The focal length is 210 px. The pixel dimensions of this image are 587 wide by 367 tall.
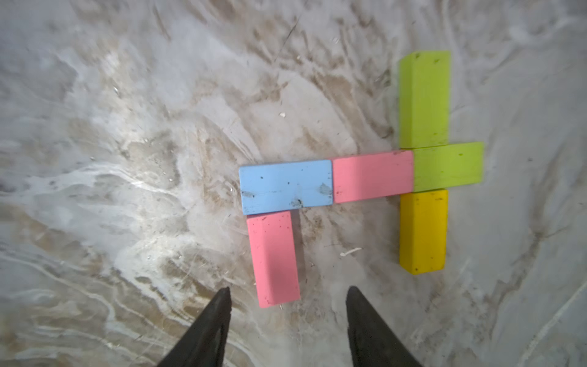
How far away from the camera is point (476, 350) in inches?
7.90

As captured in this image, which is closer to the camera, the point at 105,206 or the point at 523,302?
the point at 105,206

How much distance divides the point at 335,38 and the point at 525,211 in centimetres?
22.4

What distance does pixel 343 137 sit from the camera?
15.1cm

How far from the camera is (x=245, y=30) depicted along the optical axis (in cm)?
13.0

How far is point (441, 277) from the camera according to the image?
0.18 meters

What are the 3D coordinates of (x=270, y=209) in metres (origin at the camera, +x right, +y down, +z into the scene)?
(-0.012, 0.017, 0.134)

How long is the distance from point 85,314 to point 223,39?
0.19 meters

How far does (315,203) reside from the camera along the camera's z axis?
0.14 metres

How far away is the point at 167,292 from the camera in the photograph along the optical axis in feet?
0.47

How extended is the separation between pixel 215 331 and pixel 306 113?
124 millimetres

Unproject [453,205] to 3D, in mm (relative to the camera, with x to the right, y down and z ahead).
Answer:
(140, 19, 175)

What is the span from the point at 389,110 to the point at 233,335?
19.8 cm

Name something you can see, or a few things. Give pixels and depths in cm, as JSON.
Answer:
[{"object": "desk", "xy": [127, 159], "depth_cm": 12.8}]

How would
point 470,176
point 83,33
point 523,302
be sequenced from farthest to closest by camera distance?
point 523,302 → point 470,176 → point 83,33

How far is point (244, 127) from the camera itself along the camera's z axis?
0.453 ft

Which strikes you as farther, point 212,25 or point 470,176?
point 470,176

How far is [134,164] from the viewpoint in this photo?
0.13m
